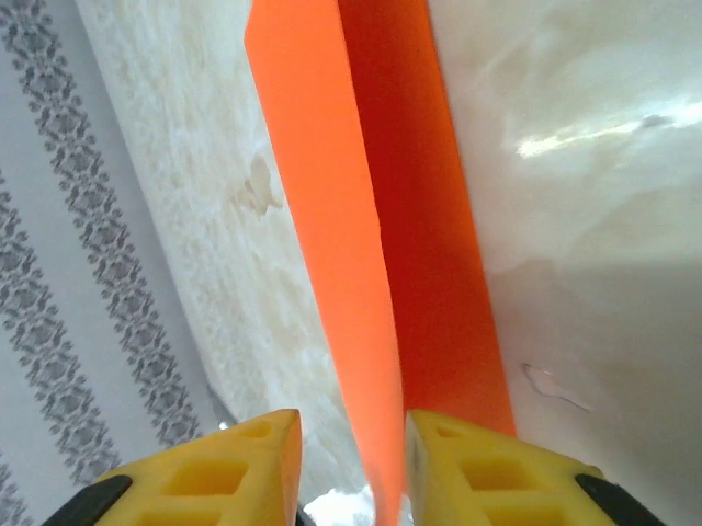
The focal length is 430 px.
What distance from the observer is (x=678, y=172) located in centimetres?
6.3

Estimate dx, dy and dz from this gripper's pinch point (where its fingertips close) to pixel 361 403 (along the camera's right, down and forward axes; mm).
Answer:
(4, 22, 88)

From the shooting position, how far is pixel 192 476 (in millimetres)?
70

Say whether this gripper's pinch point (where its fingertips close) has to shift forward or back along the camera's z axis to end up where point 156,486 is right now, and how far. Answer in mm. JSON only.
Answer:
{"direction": "back", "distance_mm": 32}

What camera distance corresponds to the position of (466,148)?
9.6 cm

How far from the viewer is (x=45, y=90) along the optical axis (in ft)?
2.082

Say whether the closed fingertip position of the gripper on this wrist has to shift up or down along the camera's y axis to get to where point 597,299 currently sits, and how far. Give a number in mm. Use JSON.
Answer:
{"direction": "up", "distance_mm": 29}

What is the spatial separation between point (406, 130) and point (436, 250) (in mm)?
30

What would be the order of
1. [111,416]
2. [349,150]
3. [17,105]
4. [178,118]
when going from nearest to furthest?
[349,150] < [178,118] < [17,105] < [111,416]

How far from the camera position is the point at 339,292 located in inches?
6.50

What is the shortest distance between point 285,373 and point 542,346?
0.216 meters

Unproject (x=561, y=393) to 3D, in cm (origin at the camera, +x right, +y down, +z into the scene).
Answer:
(4.7, 2.8, 9.6)

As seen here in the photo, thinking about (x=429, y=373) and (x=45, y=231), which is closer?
(x=429, y=373)

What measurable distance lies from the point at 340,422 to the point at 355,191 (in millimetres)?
144

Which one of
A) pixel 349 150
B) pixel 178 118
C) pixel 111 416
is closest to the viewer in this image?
pixel 349 150

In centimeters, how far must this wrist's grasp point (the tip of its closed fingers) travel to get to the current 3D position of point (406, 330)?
3.6

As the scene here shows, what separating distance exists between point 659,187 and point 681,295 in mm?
18

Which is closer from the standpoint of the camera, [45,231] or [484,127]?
[484,127]

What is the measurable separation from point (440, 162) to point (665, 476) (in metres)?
0.077

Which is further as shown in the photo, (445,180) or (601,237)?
(445,180)

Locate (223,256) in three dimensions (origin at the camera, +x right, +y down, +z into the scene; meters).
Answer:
(-0.099, -0.008, 0.334)

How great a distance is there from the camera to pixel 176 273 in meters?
0.613

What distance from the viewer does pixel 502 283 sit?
100mm

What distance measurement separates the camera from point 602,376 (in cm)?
8.5

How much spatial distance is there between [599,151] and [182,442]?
2.694 feet

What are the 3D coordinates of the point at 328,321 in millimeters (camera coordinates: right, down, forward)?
(-10, 23, 186)

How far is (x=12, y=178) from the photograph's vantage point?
2.036 feet
